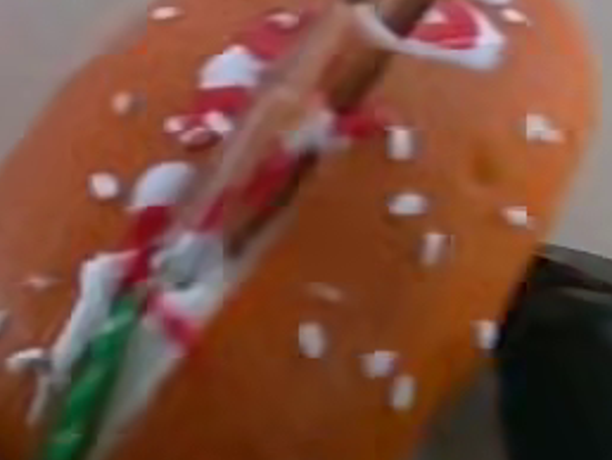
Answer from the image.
farther target (the spot at pixel (575, 41), the spot at pixel (48, 316)) = the spot at pixel (575, 41)
the spot at pixel (129, 141) observed depth = 7.5 centimetres
the spot at pixel (155, 257) distance from viewpoint = 7.0 centimetres
estimated depth of the spot at pixel (221, 326) = 6.8 centimetres
